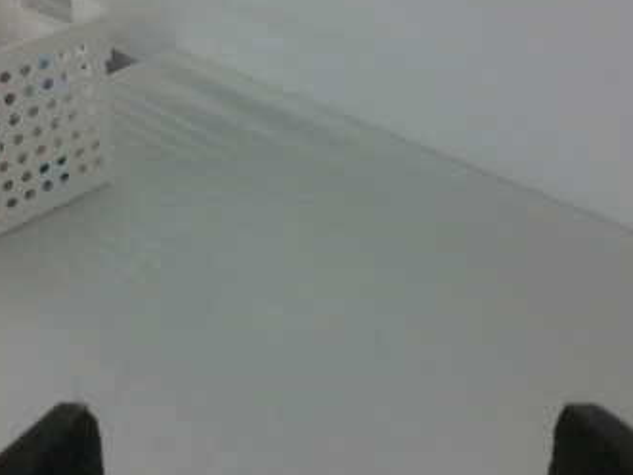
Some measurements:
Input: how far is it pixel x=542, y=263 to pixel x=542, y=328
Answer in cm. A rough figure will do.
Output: My estimate is 7 cm.
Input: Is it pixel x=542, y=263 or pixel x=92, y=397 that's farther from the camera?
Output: That would be pixel x=542, y=263.
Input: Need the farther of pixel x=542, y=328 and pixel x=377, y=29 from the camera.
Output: It would be pixel x=377, y=29.
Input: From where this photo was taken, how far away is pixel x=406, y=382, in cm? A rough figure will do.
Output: Maybe 52 cm.
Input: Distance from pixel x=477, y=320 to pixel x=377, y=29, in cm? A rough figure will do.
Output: Best guess: 27 cm.
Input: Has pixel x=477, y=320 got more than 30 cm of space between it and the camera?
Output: yes
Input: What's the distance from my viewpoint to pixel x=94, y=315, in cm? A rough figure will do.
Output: It's roughly 57 cm from the lens.
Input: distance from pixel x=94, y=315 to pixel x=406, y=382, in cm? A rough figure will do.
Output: Around 21 cm, point to point.
